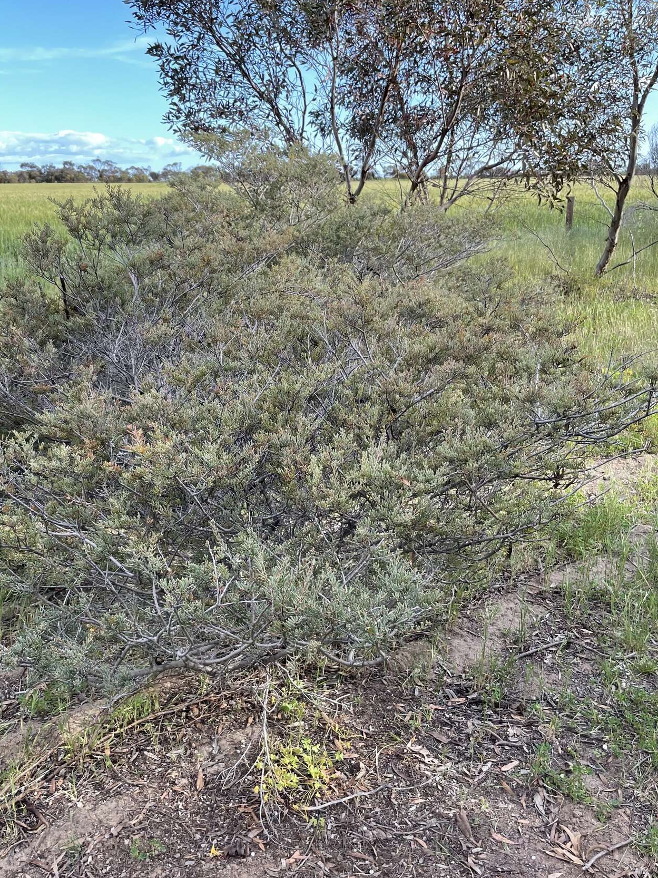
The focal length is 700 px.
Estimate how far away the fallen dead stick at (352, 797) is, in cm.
225.8
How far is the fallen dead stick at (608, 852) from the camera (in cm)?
211.1
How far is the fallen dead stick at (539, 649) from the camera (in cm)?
301.3
